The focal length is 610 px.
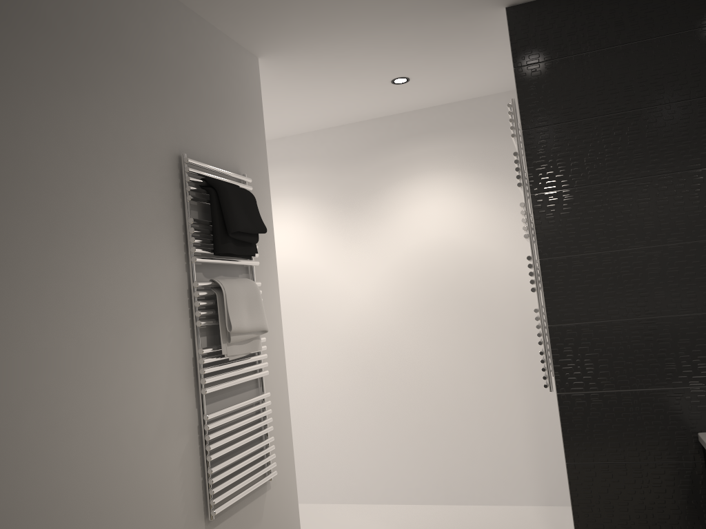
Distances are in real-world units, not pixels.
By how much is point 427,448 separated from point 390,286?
1.06 m

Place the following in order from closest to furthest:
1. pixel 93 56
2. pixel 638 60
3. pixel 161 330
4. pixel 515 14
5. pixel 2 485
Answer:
1. pixel 2 485
2. pixel 93 56
3. pixel 161 330
4. pixel 638 60
5. pixel 515 14

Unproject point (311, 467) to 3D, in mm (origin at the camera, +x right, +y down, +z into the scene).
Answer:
(-277, 1508, 4131)

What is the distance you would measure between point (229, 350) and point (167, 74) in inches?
40.7

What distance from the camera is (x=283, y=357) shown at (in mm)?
2803

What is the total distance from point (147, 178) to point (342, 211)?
2.22 metres

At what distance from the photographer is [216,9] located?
2463mm

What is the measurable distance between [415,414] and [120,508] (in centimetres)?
245

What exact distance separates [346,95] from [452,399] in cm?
199

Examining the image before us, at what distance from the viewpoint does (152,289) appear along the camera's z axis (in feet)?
6.52

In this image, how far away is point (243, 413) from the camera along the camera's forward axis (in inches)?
91.8

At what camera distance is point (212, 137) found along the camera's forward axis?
8.09 feet

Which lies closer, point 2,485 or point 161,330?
point 2,485

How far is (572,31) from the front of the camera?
259 centimetres

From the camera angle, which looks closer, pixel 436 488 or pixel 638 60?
pixel 638 60

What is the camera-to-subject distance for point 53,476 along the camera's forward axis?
1.53m

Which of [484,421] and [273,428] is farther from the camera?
[484,421]

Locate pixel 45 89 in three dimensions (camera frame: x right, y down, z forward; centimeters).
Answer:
(-84, -42, 167)

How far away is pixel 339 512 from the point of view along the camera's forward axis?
12.8 feet

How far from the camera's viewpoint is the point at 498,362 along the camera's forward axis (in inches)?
148

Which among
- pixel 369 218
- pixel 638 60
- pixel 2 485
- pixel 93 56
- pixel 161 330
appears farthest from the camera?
pixel 369 218

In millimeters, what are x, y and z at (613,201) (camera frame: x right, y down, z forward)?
(1066, -176, 2497)

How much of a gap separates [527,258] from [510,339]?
123 centimetres
